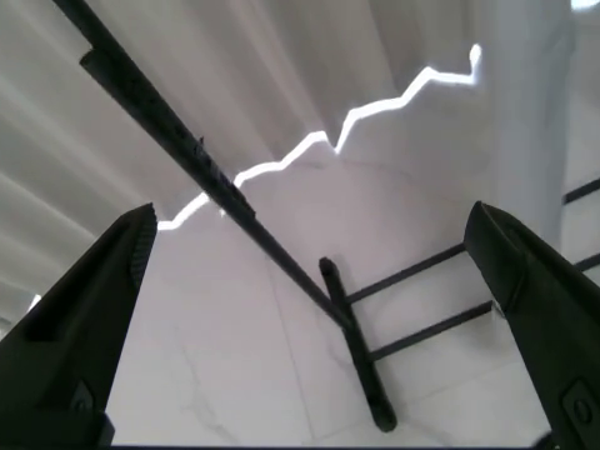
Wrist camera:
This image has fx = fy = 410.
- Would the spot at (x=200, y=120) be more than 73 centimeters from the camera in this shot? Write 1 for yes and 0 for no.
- 1
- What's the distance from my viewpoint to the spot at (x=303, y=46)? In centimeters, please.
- approx. 103.0 centimeters
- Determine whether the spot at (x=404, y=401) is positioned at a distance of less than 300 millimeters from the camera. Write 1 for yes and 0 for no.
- 0
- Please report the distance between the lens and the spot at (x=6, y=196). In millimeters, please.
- approx. 1069 millimeters
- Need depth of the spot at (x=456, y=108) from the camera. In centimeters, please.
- approx. 111.1 centimeters
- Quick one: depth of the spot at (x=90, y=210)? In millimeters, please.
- approx. 1191 millimeters
